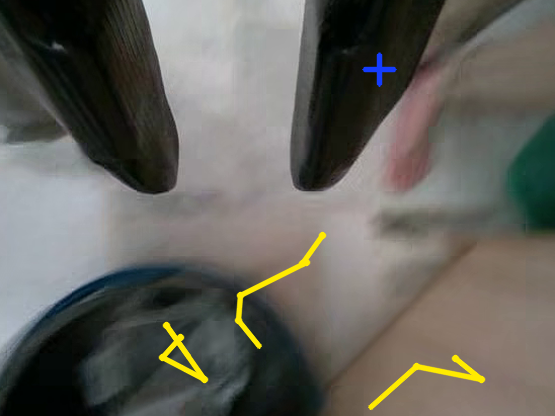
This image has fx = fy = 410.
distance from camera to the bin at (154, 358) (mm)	515
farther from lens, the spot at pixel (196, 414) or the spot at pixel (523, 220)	spot at pixel (523, 220)
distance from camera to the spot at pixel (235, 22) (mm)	641
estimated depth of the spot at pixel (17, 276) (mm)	541
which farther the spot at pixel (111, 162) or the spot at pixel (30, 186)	spot at pixel (30, 186)
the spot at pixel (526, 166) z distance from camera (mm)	865
